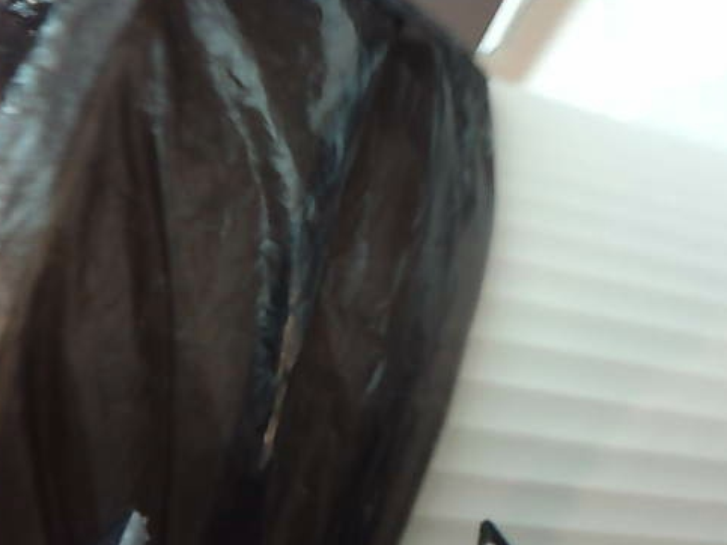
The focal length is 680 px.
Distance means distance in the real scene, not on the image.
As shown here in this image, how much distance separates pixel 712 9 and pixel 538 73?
25.5 centimetres

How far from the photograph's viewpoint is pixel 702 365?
0.155m

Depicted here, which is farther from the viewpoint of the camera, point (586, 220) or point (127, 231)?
point (586, 220)

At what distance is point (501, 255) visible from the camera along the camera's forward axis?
0.149 meters

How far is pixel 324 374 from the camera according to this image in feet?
0.426

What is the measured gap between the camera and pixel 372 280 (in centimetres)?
13.7

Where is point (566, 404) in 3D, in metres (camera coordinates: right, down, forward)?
(0.043, 0.028, 0.146)

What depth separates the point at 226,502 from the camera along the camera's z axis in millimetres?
124

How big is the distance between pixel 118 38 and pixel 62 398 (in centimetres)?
7.2

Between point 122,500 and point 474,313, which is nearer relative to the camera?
point 122,500

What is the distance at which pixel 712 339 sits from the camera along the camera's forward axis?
0.157 m

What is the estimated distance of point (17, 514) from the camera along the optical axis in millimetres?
111

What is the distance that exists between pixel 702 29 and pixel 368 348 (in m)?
0.339

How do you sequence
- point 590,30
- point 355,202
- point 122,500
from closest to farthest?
point 122,500 < point 355,202 < point 590,30

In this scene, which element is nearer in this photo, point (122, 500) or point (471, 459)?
point (122, 500)

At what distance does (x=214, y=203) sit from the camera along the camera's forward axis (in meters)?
0.135

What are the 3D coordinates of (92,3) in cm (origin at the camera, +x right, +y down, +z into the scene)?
(-5.7, -5.6, 14.4)

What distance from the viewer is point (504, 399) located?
5.65 inches

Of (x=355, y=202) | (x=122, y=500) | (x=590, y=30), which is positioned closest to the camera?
(x=122, y=500)

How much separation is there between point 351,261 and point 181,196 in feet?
0.116

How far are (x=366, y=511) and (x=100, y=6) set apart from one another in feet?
0.380

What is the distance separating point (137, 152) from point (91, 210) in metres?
0.015

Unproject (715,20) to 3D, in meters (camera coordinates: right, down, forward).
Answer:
(0.188, -0.135, 0.364)
